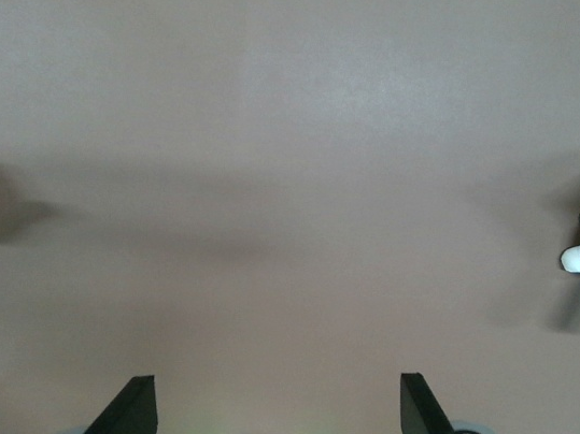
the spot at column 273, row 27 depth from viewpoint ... 57.4 cm.
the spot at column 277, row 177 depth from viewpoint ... 61.6 cm.
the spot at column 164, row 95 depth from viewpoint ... 59.4 cm.
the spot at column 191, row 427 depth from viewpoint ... 70.8 cm.
